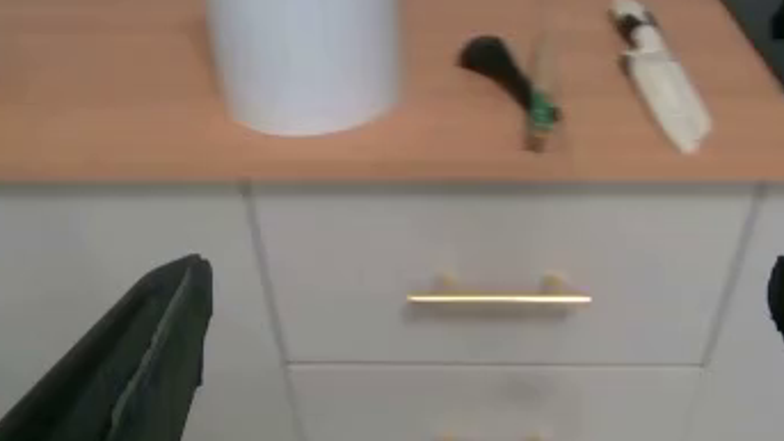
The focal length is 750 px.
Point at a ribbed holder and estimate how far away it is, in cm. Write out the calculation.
Pixel: (293, 10)
Edges: (208, 11), (393, 5)
Apparent span = √((393 - 208)² + (11 - 5)²) = 185 px
Actual span ≈ 12.2 cm
Distance = focal length · actual span / apparent span = 750 · 12.2 / 185 = 49.5 cm
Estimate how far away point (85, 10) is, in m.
0.702
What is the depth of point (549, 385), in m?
0.683
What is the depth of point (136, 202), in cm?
54.7
